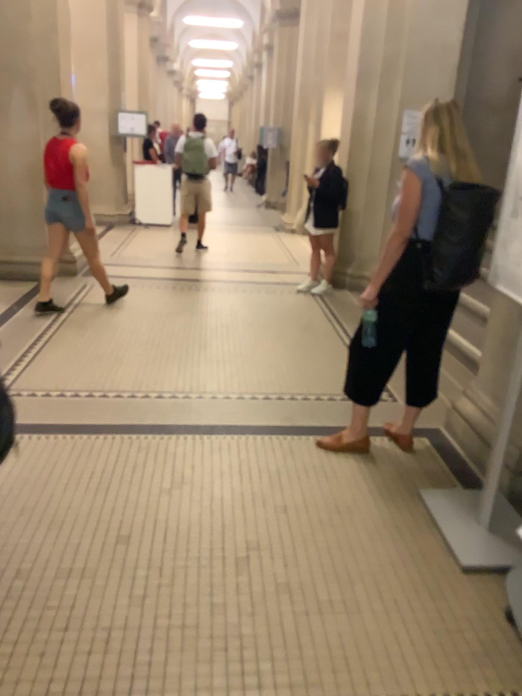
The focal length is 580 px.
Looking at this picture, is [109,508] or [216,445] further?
[216,445]

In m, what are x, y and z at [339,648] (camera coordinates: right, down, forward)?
(0.24, 0.91, 1.77)

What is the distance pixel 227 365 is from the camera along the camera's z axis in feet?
12.7

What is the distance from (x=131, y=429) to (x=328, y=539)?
124cm

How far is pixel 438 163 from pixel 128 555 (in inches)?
79.4

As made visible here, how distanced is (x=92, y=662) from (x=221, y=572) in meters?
0.53

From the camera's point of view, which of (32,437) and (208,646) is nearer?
(208,646)

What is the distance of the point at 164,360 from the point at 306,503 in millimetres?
1771

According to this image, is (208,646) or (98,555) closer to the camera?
(208,646)

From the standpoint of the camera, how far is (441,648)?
5.87 ft

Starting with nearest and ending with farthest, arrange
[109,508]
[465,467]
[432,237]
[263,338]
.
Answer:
[109,508] < [432,237] < [465,467] < [263,338]

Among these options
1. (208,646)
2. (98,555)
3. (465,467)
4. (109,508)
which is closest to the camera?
(208,646)

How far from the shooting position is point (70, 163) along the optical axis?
4.54m

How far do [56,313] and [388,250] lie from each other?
305 centimetres

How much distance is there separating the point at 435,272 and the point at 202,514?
1.44m

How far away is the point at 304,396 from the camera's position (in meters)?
3.49

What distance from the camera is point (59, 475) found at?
2537 mm

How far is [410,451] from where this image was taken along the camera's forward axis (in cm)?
294

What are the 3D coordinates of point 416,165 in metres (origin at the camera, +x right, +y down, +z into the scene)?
(0.69, -0.80, 2.54)

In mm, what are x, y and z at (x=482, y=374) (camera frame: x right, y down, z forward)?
(1307, 156, 3423)

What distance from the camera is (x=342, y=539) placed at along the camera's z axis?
225 centimetres

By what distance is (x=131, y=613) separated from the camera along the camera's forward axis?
6.06ft

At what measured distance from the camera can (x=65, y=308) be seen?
15.9 feet
